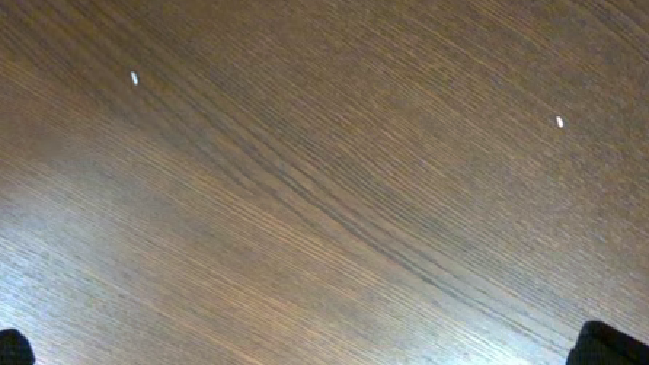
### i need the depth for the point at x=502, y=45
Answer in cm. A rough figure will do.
24 centimeters

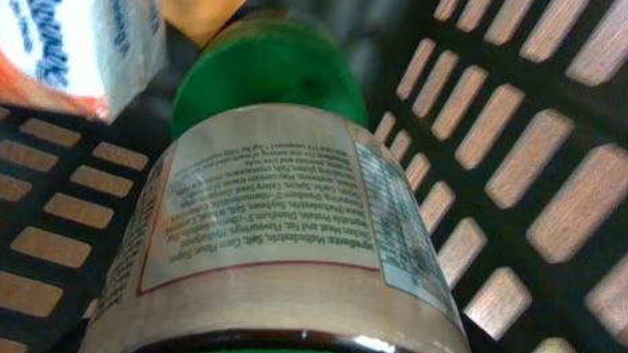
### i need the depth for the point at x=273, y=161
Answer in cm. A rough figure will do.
8 centimeters

